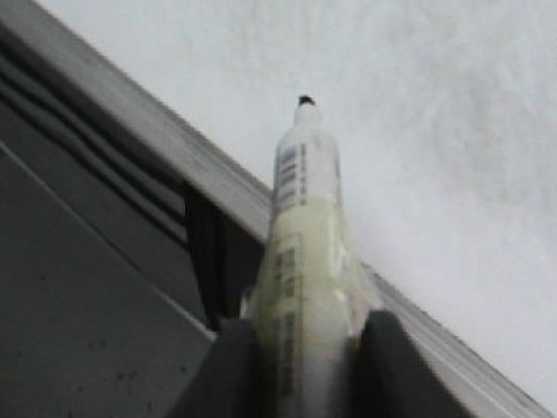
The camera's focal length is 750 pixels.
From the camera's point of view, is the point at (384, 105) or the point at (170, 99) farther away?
The point at (170, 99).
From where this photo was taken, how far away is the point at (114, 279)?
Approximately 1209 mm.
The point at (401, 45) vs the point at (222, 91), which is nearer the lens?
The point at (401, 45).
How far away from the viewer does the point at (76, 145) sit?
Approximately 557 mm.
